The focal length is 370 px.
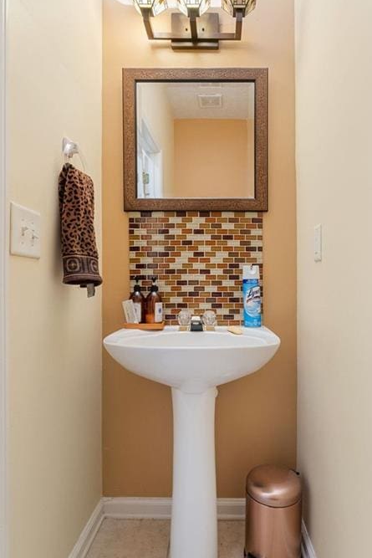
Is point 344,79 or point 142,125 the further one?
point 142,125

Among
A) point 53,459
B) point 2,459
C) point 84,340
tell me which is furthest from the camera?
point 84,340

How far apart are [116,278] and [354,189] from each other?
3.30 feet

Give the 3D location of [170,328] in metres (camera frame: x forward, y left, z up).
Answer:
(1.49, 0.06, -0.20)

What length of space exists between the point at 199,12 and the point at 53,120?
2.56ft

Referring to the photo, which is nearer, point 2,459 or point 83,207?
point 2,459

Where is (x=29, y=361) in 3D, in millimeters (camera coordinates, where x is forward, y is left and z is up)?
(968, 400, -211)

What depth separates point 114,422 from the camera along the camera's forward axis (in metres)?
1.59

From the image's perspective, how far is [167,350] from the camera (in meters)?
1.08

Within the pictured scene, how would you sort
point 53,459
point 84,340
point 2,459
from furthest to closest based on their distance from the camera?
point 84,340, point 53,459, point 2,459

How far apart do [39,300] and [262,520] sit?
39.6 inches

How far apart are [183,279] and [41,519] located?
0.91 m

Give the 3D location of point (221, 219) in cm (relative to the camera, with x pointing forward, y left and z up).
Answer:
(154, -15, 25)

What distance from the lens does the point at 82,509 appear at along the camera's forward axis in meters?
1.36

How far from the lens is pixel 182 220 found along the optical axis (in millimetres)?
1548

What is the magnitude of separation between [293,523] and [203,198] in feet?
3.94

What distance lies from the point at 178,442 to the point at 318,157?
1060 millimetres

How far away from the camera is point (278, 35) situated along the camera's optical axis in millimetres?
1510

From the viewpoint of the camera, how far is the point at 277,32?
1.51 m

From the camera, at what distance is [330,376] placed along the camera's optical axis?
1100 mm

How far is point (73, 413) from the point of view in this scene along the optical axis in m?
1.28

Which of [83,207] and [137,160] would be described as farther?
[137,160]

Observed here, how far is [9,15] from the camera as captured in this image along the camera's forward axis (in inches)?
33.2
